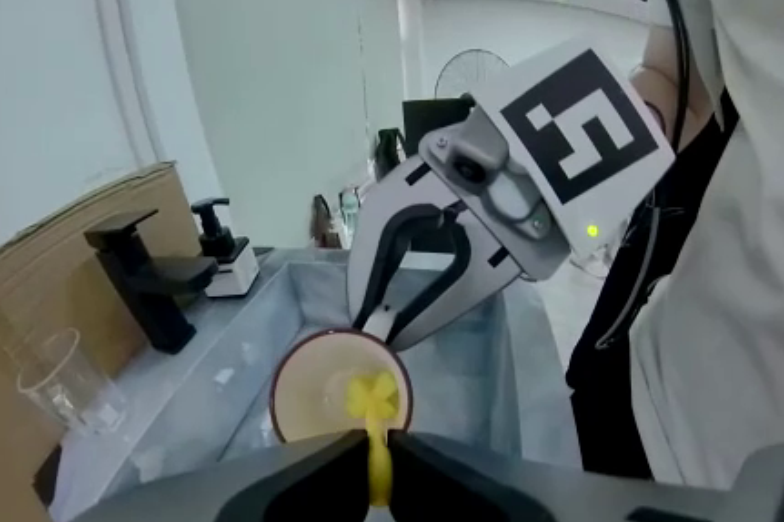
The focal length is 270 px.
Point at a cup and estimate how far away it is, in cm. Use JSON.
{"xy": [311, 381], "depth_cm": 14.8}
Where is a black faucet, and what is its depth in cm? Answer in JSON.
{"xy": [144, 284], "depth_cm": 23.0}
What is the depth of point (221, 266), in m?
0.344
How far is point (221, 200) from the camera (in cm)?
33.0
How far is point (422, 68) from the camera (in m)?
2.696
